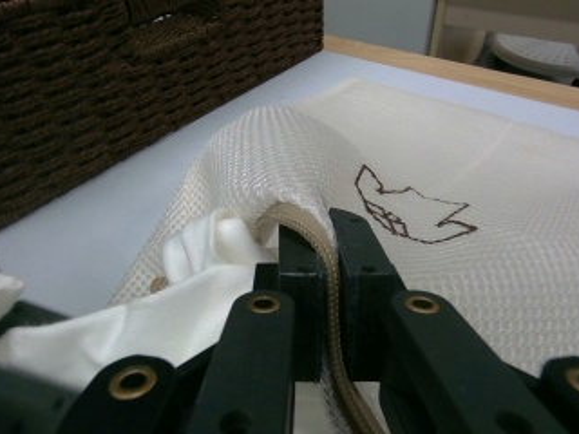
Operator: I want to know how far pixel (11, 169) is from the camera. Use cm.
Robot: 24.7
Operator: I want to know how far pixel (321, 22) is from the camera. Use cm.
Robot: 41.6
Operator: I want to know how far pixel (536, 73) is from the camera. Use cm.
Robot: 153.6
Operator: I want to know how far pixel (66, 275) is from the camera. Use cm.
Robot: 22.5
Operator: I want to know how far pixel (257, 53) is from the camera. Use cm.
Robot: 36.6
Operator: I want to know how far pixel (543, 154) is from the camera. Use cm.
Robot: 27.1
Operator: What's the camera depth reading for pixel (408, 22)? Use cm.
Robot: 134.0
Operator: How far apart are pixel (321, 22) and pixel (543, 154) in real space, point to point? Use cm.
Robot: 26.1
